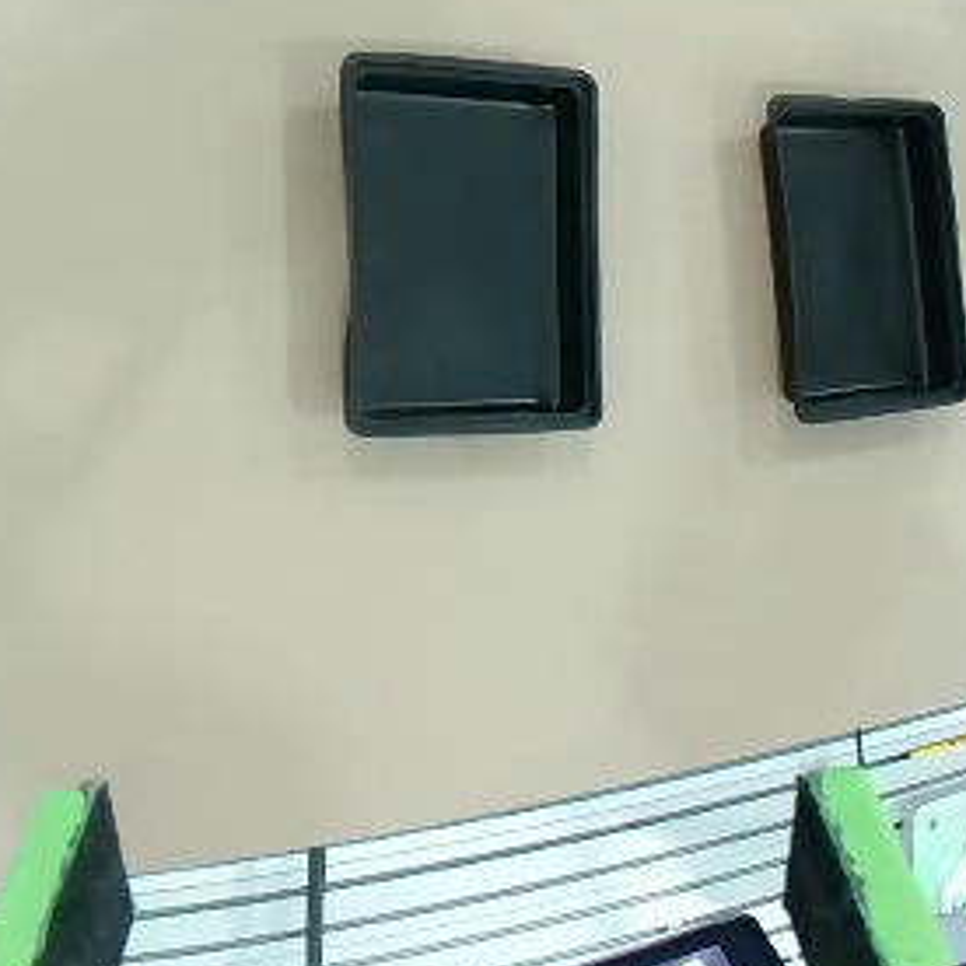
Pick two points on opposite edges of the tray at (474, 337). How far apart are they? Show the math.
Physical span ≈ 12.9 cm
Edge pixels: (353, 245), (598, 242)
Span in pixels = √((598 - 353)² + (245 - 242)²) = 245 px
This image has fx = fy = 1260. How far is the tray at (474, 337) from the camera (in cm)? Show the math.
Depth = focal length · physical span / span in pixels = 1260 · 12.9 / 245 = 66.3 cm
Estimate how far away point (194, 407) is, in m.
0.610
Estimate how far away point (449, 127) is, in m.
0.652
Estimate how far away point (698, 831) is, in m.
0.884
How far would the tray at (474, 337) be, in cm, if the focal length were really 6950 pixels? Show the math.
Depth = focal length · physical span / span in pixels = 6950 · 12.9 / 245 = 365.9 cm
